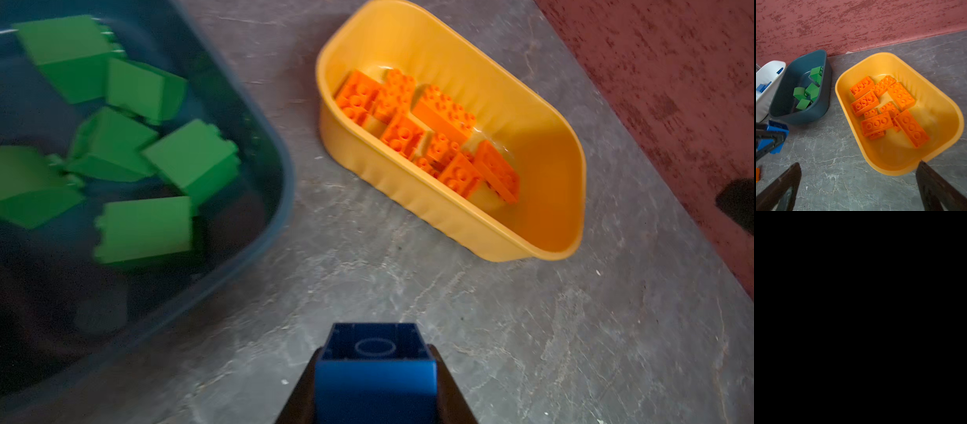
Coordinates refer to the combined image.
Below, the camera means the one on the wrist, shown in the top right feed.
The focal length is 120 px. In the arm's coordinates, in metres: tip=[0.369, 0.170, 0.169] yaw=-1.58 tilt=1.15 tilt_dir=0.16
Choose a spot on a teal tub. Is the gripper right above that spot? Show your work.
Teal tub: at (799, 117)
Going straight down, the gripper lands at: (885, 185)
Error right in the image ≈ -0.186 m
Error up in the image ≈ 0.138 m
Image right, in the arm's axes = (cos(yaw), sin(yaw)) = (cos(-1.58), sin(-1.58)) = (-0.009, -1.000)
Image up, in the arm's axes = (-sin(yaw), cos(yaw)) = (1.000, -0.009)
Move = error right × image right + error up × image up = -0.186 × (-0.009, -1.000) + 0.138 × (1.000, -0.009) = (0.140, 0.185) m
Target = tip + move = (0.369, 0.170) + (0.140, 0.185) = (0.509, 0.355) m
Distance to move = √(0.140² + 0.185²) = 0.232 m
Lined up (within 0.02 m)? 0.232 ≥ 0.02, so no
